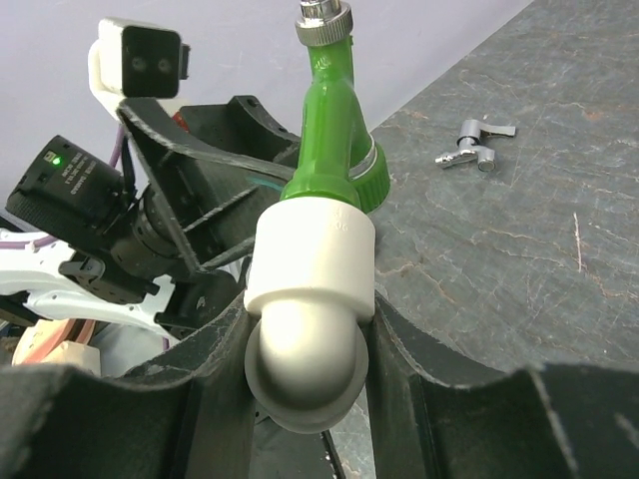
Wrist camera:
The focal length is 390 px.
The distance from the camera to the point at (452, 211) comes out to 47.3 centimetres.
Of the point at (561, 272) and the point at (278, 364), the more distant from the viewpoint is the point at (561, 272).
From the viewpoint of this photo, the point at (316, 146) is 13.3 centimetres away.
The distance from the camera to the point at (125, 229) comes out to 27.7 centimetres.
Between the point at (322, 184) and the point at (76, 26), the nearer to the camera turns out to be the point at (322, 184).
The direct distance between the point at (561, 272) and the point at (316, 146) works out to 33.0 centimetres.
In the real scene, the point at (322, 184) and the point at (278, 364) are separated by 5.4 centimetres, point to point.
The segment joining the point at (452, 211) and the point at (76, 26) has a length of 54.1 centimetres.
